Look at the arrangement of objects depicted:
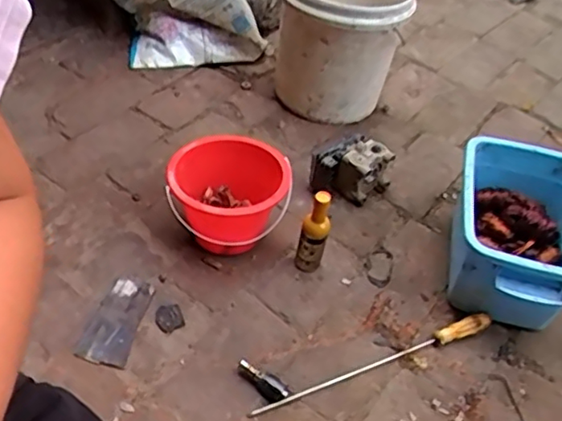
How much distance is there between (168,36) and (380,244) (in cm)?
73.8

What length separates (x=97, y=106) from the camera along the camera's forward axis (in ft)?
4.11

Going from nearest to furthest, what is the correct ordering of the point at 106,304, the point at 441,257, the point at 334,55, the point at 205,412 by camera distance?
1. the point at 205,412
2. the point at 106,304
3. the point at 441,257
4. the point at 334,55

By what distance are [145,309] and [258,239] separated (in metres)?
0.23

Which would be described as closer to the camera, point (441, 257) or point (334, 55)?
point (441, 257)

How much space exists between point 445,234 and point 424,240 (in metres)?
0.04

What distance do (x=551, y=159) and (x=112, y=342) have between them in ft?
2.28

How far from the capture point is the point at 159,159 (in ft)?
3.75

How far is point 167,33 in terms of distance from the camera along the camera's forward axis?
54.65 inches

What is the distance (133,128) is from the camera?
4.019 feet

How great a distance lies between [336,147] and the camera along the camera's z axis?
1.08 m

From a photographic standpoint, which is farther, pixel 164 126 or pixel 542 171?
pixel 164 126

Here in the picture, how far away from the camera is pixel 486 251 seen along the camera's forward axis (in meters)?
0.81

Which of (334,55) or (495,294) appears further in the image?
(334,55)

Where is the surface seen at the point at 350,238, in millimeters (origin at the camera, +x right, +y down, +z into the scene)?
(120, 48, 1030)

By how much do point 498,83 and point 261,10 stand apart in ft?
1.94

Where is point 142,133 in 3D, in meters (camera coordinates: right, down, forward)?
(-0.286, -0.159, 1.216)

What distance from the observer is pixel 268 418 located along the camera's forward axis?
78.5 cm

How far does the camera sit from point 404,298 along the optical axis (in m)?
0.93

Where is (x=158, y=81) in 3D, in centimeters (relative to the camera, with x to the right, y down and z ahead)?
(-27.5, -29.1, 132.6)

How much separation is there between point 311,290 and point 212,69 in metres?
0.68

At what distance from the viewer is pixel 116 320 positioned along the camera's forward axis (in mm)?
863

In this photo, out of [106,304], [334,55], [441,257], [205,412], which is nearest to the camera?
[205,412]
